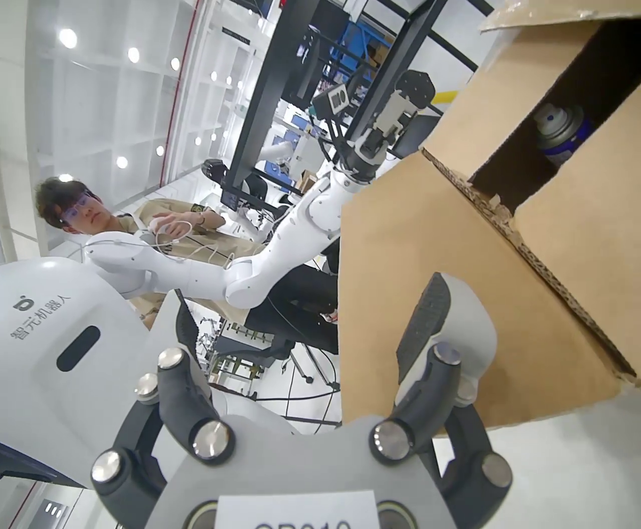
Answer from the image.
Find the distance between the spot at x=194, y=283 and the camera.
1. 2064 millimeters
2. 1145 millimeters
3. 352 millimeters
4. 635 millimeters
4
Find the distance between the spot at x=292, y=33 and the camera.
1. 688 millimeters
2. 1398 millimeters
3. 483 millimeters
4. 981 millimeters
1
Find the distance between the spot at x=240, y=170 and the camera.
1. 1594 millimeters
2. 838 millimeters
2
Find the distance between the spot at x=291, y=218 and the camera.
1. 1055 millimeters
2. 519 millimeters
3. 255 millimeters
2
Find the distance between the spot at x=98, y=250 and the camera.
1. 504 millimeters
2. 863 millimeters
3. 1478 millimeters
1
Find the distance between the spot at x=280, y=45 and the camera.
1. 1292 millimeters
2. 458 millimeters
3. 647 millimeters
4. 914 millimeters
3
